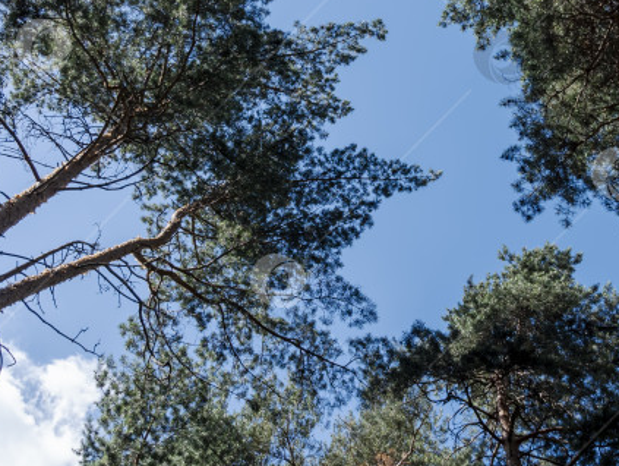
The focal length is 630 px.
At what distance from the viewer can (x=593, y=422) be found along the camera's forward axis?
9329mm

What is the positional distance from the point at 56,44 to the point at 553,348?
8.51 m

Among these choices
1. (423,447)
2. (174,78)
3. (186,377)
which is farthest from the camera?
(423,447)

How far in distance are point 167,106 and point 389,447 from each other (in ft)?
22.7

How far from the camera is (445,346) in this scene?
10.2 meters

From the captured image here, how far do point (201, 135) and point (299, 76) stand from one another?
5.36 ft

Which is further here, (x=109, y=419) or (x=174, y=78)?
(x=109, y=419)

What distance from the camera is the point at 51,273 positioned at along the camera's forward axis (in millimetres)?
7483

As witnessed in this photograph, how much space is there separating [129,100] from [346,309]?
13.0 feet

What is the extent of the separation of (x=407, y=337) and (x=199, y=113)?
484 cm

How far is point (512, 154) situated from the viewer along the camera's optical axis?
10.1 meters

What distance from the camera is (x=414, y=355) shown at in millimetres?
9508

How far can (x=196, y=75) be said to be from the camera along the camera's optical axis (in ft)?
25.7

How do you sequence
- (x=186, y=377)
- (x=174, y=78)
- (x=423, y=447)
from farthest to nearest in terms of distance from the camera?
(x=423, y=447)
(x=186, y=377)
(x=174, y=78)

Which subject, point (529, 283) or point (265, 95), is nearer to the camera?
point (265, 95)

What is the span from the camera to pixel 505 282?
35.6 ft

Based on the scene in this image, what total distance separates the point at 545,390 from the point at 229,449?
17.1 ft

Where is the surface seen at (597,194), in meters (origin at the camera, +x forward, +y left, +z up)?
(9.46, -4.51, 0.61)

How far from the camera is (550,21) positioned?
8263 mm

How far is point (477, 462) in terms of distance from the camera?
37.0ft

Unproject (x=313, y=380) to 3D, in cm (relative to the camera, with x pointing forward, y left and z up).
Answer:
(858, -8, -194)

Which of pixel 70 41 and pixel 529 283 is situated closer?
pixel 70 41

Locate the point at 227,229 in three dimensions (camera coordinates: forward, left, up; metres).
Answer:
(8.70, 1.10, 0.07)
